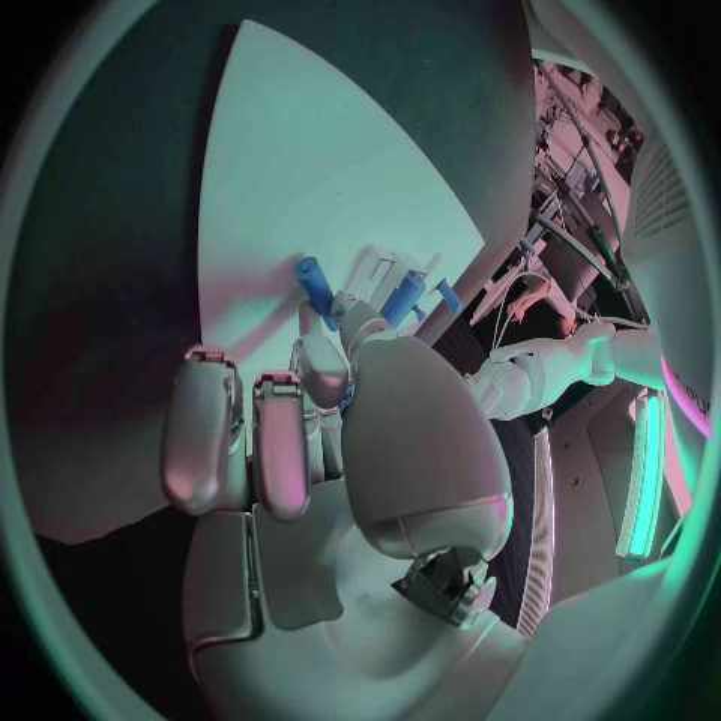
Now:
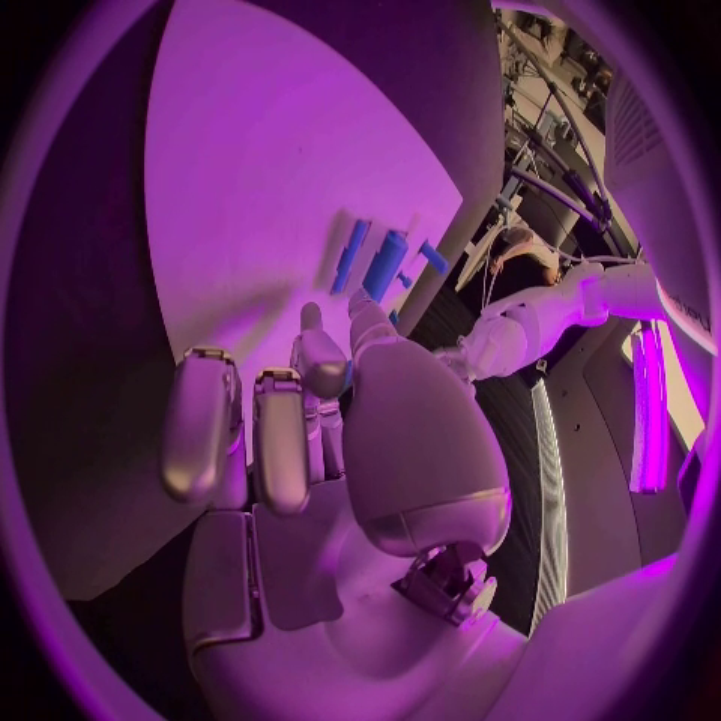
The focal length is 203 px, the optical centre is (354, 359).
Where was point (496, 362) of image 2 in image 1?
[498, 406]
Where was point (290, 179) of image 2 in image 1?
[325, 216]
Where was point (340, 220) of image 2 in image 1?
[365, 255]
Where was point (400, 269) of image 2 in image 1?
[415, 303]
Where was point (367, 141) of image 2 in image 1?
[397, 188]
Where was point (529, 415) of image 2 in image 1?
[529, 462]
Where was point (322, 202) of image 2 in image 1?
[350, 237]
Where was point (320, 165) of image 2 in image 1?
[353, 206]
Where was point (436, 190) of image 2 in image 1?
[458, 233]
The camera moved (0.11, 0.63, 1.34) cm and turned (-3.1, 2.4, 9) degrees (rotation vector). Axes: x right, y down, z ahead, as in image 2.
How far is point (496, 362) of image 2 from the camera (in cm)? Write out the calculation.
In image 1: (498, 406)
Lens distortion: too large to triangulate
Depth by eye ≈ 30.3 cm
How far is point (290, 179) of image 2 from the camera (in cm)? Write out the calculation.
In image 1: (325, 216)
Lens distortion: too large to triangulate
Depth by eye ≈ 8.1 cm
